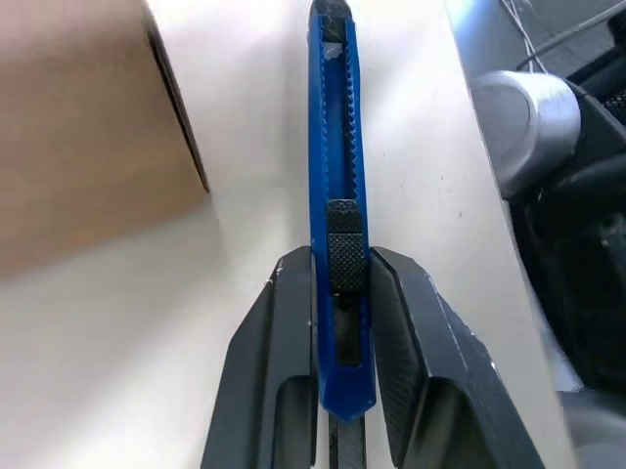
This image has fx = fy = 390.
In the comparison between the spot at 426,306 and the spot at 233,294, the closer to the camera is the spot at 426,306.
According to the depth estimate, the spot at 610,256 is 237 mm from the camera.
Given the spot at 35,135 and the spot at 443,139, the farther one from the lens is the spot at 443,139.
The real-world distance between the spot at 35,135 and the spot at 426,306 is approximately 73 mm.
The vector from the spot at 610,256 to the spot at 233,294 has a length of 246 mm.
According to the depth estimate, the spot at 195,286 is 105 mm from the camera.
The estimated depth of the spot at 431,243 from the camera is 113 mm.
